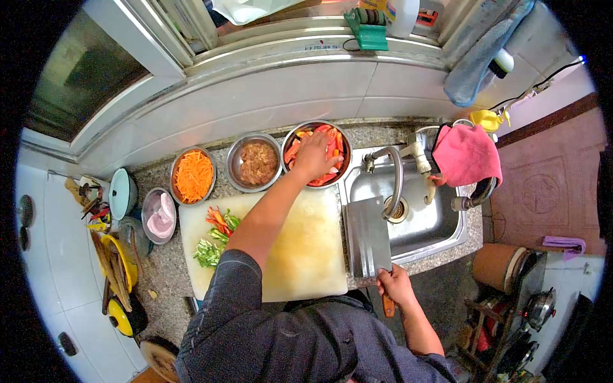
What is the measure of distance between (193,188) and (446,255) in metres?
0.93

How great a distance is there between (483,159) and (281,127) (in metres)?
0.57

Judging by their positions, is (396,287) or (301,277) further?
(301,277)

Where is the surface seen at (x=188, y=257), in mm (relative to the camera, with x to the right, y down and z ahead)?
(-449, 229, 570)

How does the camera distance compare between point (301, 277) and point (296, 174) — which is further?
point (301, 277)

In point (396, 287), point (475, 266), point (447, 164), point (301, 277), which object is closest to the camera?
point (396, 287)

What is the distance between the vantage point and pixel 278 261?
0.56m

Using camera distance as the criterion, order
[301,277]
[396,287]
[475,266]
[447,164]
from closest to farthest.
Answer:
[396,287] < [447,164] < [301,277] < [475,266]

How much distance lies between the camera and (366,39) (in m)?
0.25

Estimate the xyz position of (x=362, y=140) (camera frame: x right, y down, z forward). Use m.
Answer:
(0.160, -0.178, 0.626)

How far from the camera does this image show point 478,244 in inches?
23.44

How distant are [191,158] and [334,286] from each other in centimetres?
63.3

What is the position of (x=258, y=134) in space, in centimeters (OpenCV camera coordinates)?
(-17.1, -18.2, 56.5)

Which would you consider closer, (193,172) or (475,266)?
(193,172)

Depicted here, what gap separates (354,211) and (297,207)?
16.6cm

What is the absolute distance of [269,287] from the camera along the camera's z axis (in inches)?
21.26

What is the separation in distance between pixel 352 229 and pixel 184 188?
1.805 feet

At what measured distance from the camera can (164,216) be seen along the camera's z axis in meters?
0.57

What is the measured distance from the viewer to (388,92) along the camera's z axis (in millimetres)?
587

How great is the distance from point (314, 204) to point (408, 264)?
38.1cm

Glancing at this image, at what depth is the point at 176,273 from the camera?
22.76 inches

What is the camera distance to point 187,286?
1.876ft

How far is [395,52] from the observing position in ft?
1.00
